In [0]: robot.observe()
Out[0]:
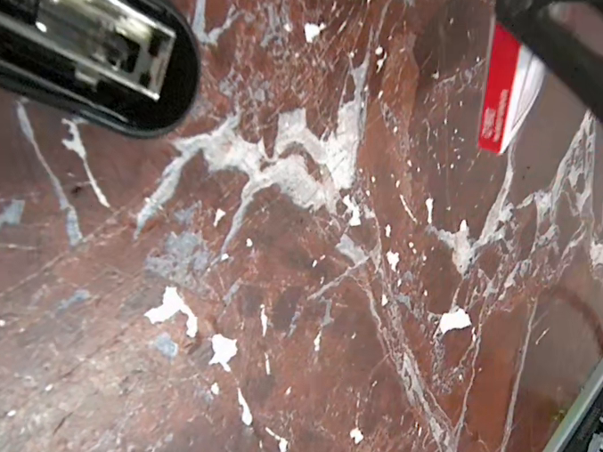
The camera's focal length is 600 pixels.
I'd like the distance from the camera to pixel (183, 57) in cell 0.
13.2 centimeters.
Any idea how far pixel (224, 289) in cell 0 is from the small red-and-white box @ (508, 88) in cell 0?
10.9 centimeters.
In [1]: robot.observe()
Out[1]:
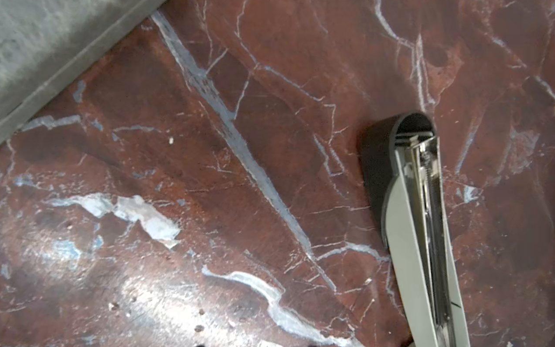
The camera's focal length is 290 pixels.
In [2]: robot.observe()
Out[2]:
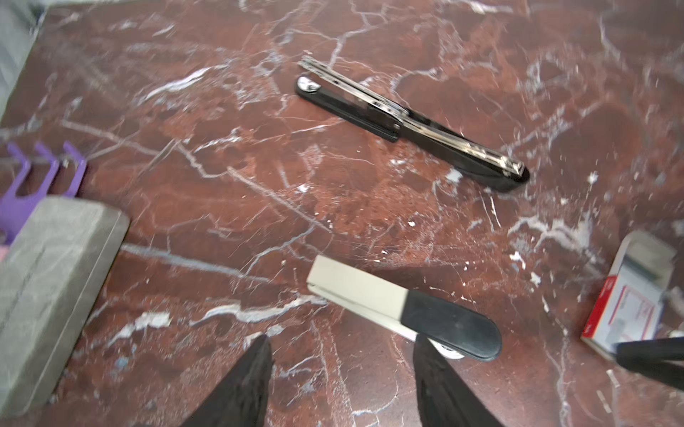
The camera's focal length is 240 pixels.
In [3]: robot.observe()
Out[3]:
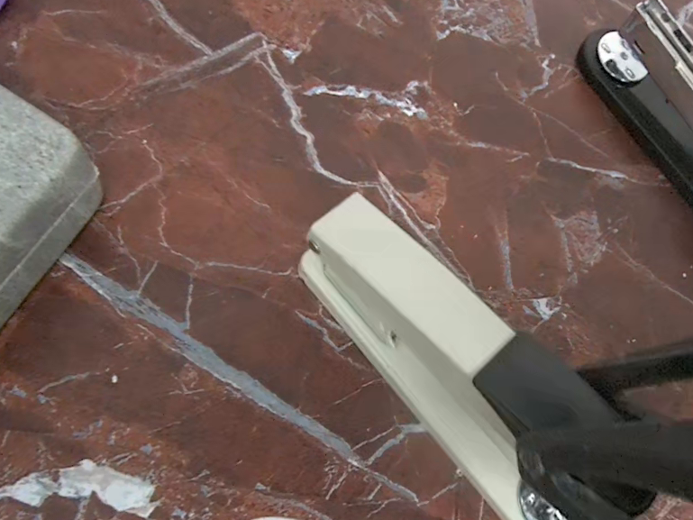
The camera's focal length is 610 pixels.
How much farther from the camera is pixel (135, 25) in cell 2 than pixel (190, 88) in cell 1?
23.4 centimeters.
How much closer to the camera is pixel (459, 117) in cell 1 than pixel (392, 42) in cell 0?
3.8 centimeters.
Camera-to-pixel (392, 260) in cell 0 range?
23.4 centimeters.
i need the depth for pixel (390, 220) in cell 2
25.7 centimeters.
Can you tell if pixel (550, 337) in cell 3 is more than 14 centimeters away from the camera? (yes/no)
Yes.
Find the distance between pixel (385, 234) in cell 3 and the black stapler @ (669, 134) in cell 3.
17.9 centimeters.
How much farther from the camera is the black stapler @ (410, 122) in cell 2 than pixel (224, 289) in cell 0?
9.3 centimeters.
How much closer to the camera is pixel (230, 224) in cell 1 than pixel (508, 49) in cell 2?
20.1 centimeters.
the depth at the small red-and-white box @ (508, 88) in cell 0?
19.4 centimeters.
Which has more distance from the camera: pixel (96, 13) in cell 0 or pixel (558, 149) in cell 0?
Pixel (558, 149) in cell 0.
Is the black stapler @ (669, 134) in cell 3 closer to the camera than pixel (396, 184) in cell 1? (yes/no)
No.
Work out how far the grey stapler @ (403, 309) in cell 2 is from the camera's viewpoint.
17.6 centimeters.
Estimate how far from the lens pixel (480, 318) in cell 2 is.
16.3 centimeters.
